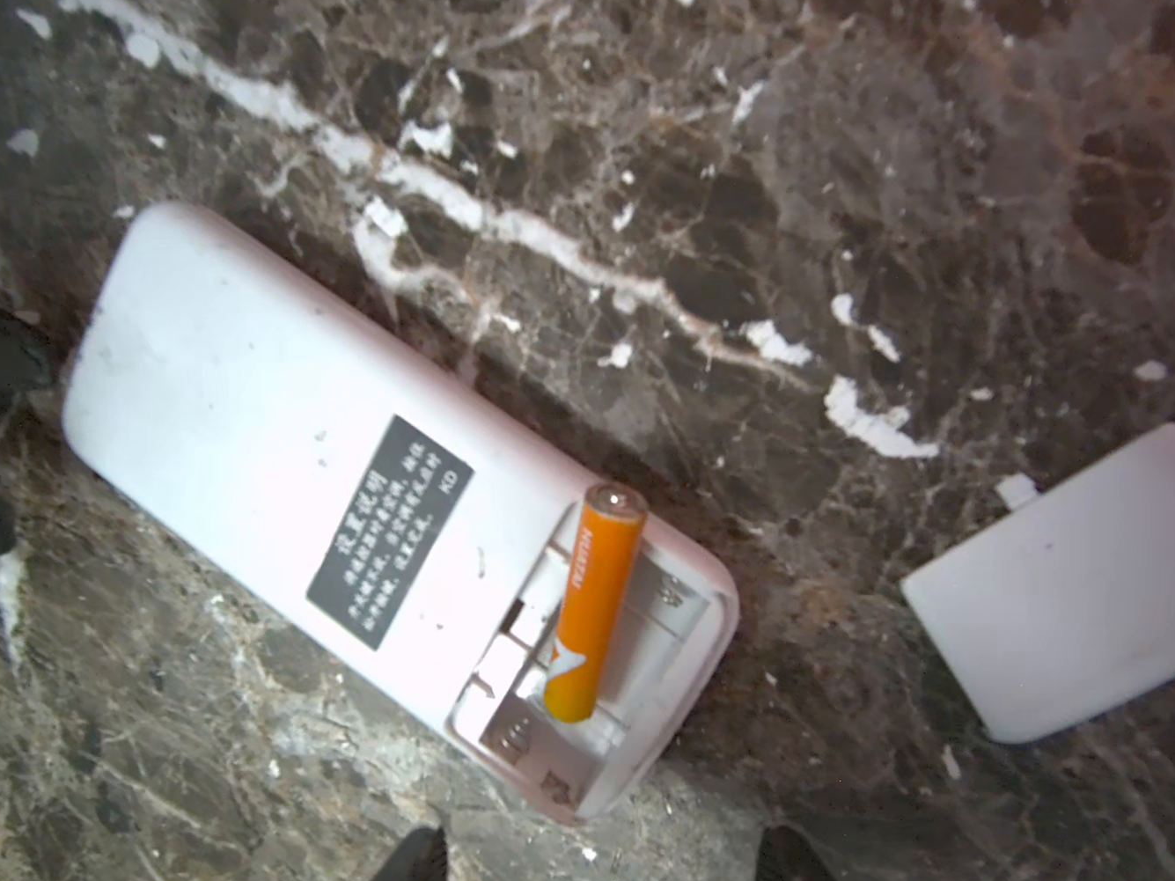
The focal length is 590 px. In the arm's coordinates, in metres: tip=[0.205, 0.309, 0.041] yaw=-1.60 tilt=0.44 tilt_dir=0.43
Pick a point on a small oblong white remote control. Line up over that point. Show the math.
Small oblong white remote control: pixel (269, 432)
Where the gripper would land: (604, 812)
Gap right in the image ≈ -0.060 m
Gap up in the image ≈ 0.065 m
Image right, in the arm's axes = (cos(yaw), sin(yaw)) = (cos(-1.60), sin(-1.60)) = (-0.029, -1.000)
Image up, in the arm's axes = (-sin(yaw), cos(yaw)) = (1.000, -0.029)
Move = gap right × image right + gap up × image up = -0.060 × (-0.029, -1.000) + 0.065 × (1.000, -0.029) = (0.067, 0.058) m
Target = tip + move = (0.205, 0.309) + (0.067, 0.058) = (0.272, 0.367) m
Length of the move = √(0.067² + 0.058²) = 0.089 m
Lined up before moving (within 0.02 m)? 0.089 ≥ 0.02, so no
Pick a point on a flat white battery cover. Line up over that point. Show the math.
Flat white battery cover: pixel (1094, 577)
Where the gripper would land: (604, 812)
Gap right in the image ≈ 0.081 m
Gap up in the image ≈ 0.042 m
Image right, in the arm's axes = (cos(yaw), sin(yaw)) = (cos(-1.60), sin(-1.60)) = (-0.029, -1.000)
Image up, in the arm's axes = (-sin(yaw), cos(yaw)) = (1.000, -0.029)
Move = gap right × image right + gap up × image up = 0.081 × (-0.029, -1.000) + 0.042 × (1.000, -0.029) = (0.040, -0.082) m
Target = tip + move = (0.205, 0.309) + (0.040, -0.082) = (0.245, 0.227) m
Length of the move = √(0.040² + (-0.082)²) = 0.091 m
Lined up before moving (within 0.02 m)? 0.091 ≥ 0.02, so no
